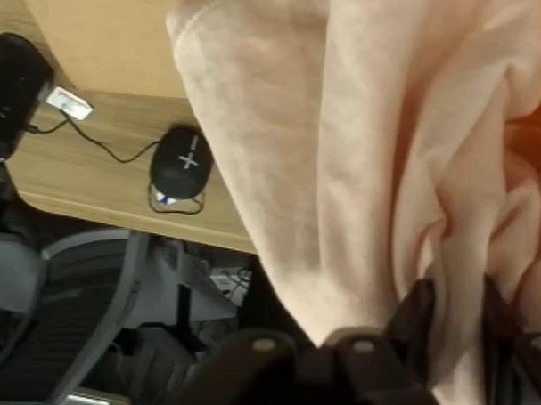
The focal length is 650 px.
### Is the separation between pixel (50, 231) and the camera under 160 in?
yes

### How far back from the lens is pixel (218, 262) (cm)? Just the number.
285.7

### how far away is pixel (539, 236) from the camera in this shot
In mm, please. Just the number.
159

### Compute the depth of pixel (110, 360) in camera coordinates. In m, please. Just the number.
3.192

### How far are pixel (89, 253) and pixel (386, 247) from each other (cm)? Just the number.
210.2

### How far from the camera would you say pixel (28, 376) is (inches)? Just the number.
74.4

